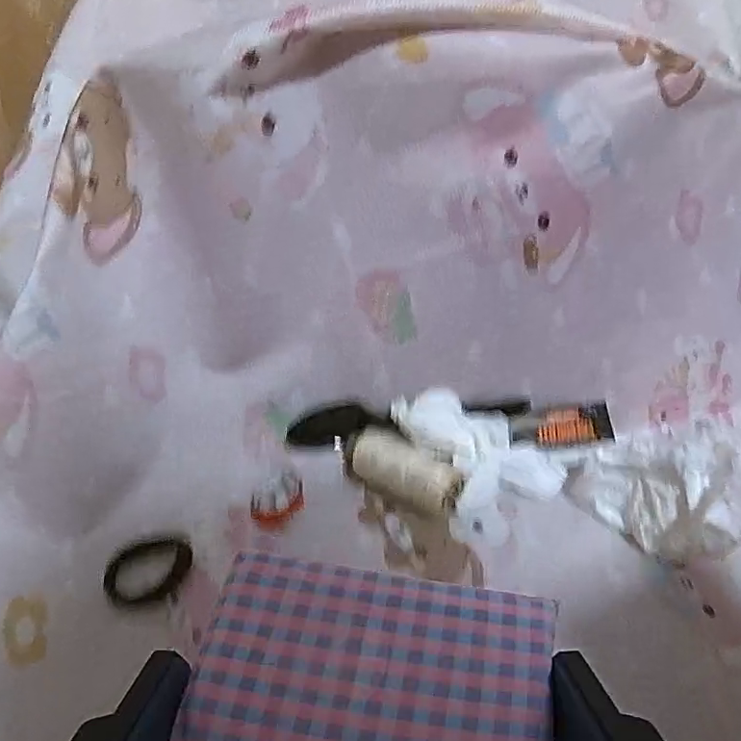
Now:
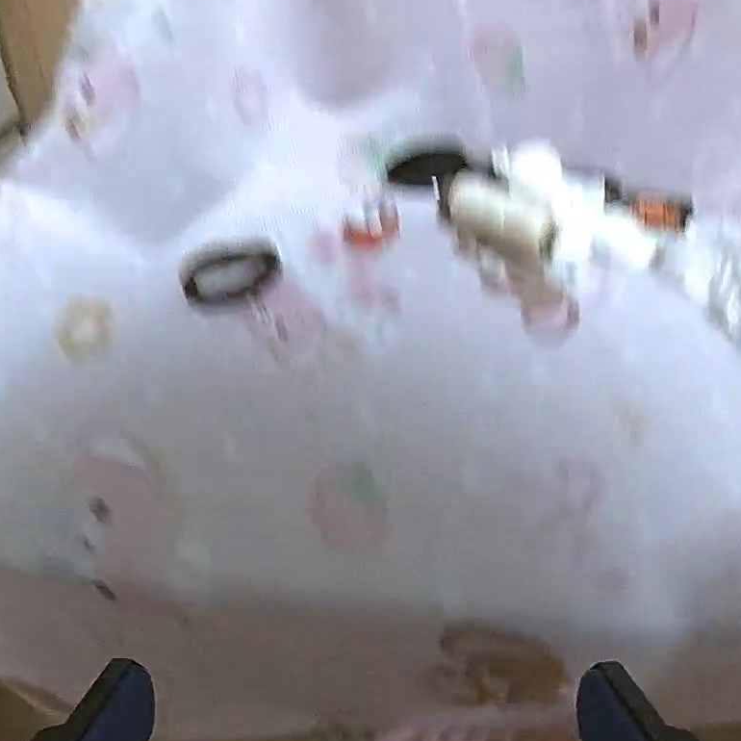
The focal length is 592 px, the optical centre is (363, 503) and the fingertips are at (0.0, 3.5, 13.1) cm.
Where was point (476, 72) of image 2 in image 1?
[366, 320]
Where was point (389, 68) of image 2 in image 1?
[278, 327]
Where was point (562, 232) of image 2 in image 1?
[466, 481]
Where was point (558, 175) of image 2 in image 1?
[459, 421]
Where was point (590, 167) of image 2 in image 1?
[492, 404]
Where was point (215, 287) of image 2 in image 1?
[133, 587]
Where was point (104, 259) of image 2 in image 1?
[32, 555]
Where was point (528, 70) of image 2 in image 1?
[418, 311]
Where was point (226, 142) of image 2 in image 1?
[129, 426]
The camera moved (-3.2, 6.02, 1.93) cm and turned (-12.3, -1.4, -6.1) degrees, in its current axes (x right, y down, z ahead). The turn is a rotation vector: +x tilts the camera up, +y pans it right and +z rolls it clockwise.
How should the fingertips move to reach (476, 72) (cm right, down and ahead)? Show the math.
In image 1: (366, 320)
Lens distortion: too large to triangulate
Depth by eye ≈ 20.6 cm
Right of the camera ≈ 5.0 cm
Down from the camera ≈ -18.9 cm
Offset = (right, down, depth) − fingertips = (5.0, -18.9, 20.6) − (0.0, 3.5, 13.1) = (5.0, -22.4, 7.5) cm
If I closed now, would that point be between the fingertips? no
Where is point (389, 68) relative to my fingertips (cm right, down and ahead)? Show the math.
In image 1: (278, 327)
Lens distortion: too large to triangulate
Depth by eye ≈ 21.1 cm
Right of the camera ≈ 1.2 cm
Down from the camera ≈ -19.3 cm
Offset = (right, down, depth) − fingertips = (1.2, -19.3, 21.1) − (0.0, 3.5, 13.1) = (1.2, -22.8, 8.0) cm
If I closed now, would that point be between the fingertips? no
